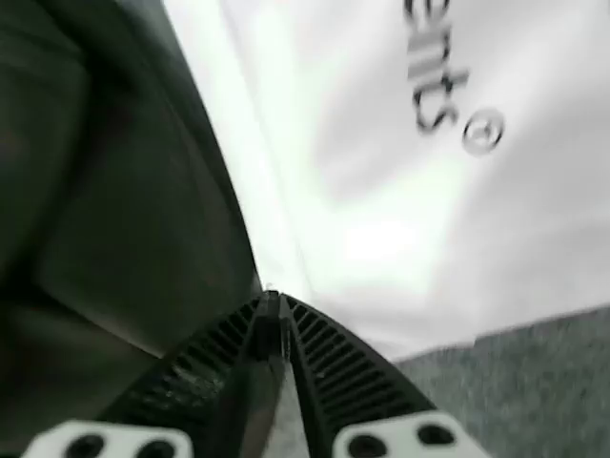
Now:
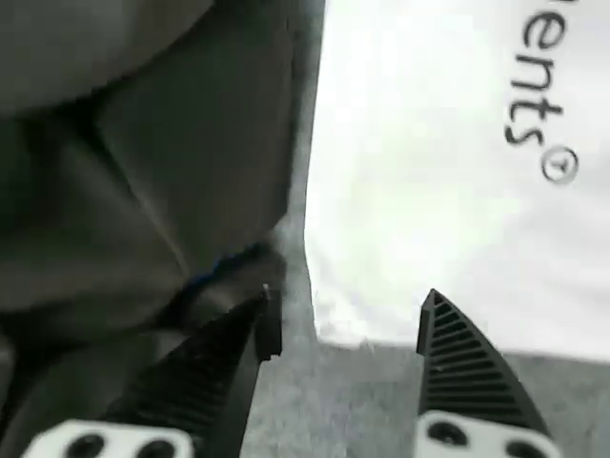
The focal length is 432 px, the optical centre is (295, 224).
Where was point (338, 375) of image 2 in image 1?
hidden
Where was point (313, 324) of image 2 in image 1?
hidden
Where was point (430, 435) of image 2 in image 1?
on the gripper
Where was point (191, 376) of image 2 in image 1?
on the gripper
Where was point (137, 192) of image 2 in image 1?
[96, 316]
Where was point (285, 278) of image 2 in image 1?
hidden
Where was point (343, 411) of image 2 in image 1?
hidden
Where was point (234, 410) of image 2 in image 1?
on the gripper
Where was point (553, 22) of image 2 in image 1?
out of view
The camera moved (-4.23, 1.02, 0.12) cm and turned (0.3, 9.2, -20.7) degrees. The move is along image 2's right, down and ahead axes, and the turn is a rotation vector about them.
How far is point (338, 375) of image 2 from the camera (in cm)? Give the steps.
Match in image 1: hidden, so can't triangulate
Depth by eye ≈ 19.3 cm
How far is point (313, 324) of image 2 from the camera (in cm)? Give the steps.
Match in image 1: hidden, so can't triangulate
Depth by eye ≈ 18.4 cm
